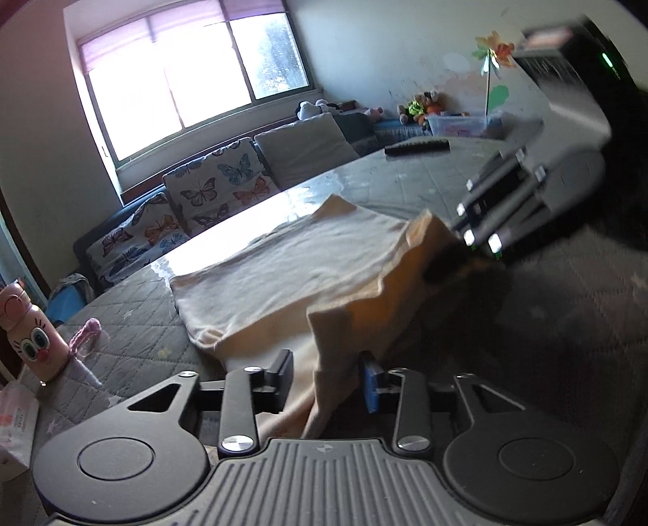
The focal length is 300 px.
Query: what is distance between the cream garment seen at 308,263 and the grey quilted table seen at 142,340
Result: 8.8 inches
Query: what is distance between the black remote seen at 417,147 and pixel 414,176
Result: 8.3 inches
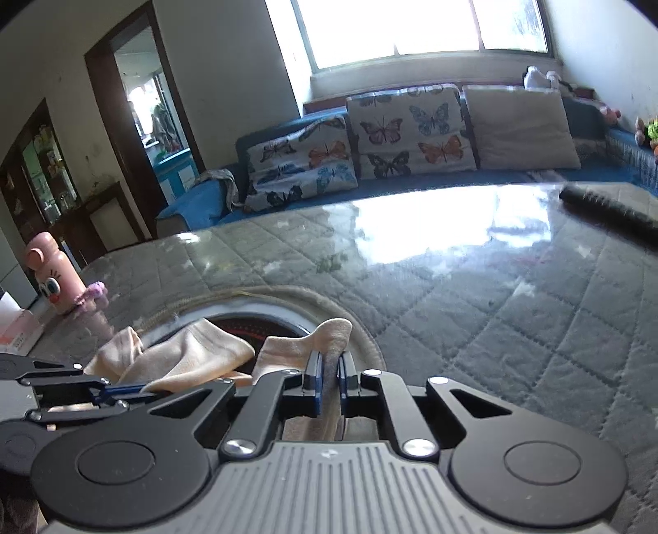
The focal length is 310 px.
Query: what is distance between the garment seen at 198,349 and pixel 527,348
Result: 9.6 inches
Query: what is distance between pixel 434,72 and pixel 392,456
Result: 97.7 inches
